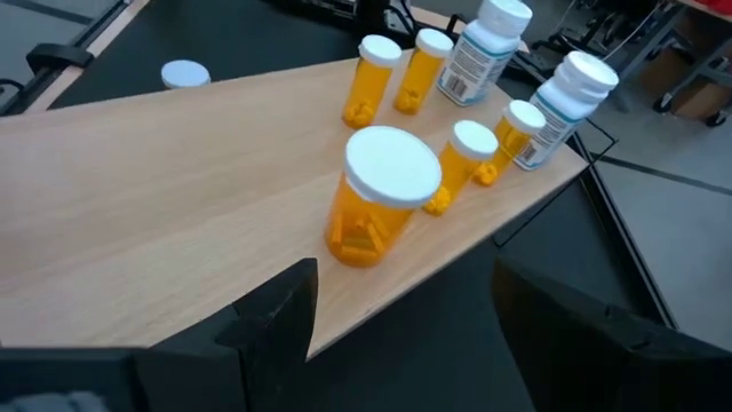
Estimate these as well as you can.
If the true camera distance of the orange pill bottle at <390, 177> were mistakenly recorded as the distance of the round white cap at <380, 50>, would the recorded value for the round white cap at <380, 50> be too high or too low?
(a) too high
(b) too low
-> (b) too low
Would the round white cap at <380, 50> take up less of the picture if it were relocated to the orange pill bottle at <390, 177>'s position?
(a) no
(b) yes
-> (a) no
